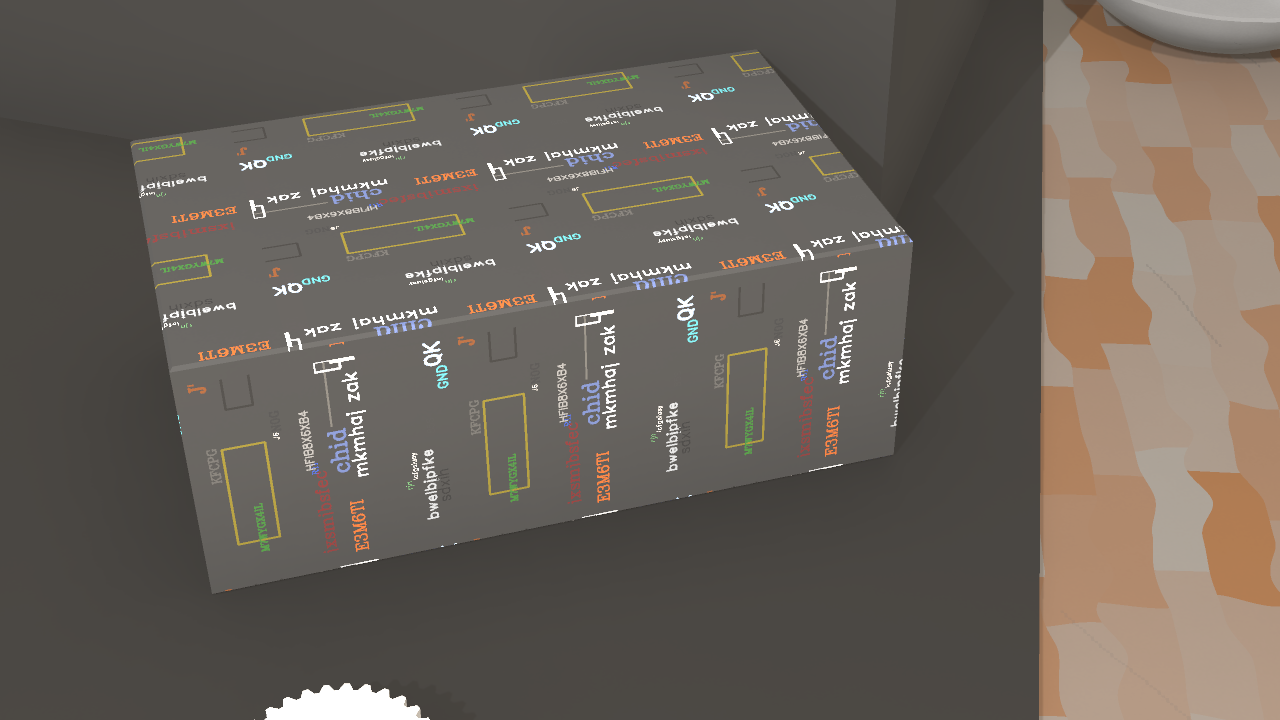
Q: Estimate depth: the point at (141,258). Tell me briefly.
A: 529 mm, roughly.
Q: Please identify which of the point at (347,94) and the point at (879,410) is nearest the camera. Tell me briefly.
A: Going with the point at (879,410).
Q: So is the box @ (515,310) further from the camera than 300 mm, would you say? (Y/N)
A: Y
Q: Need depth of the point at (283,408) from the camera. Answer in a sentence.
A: I'd estimate 391 mm.
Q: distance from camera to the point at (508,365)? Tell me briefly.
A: Around 402 mm.
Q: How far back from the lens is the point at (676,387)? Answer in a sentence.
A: I'd say 419 mm.
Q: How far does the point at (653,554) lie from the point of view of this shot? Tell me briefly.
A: Approximately 424 mm.
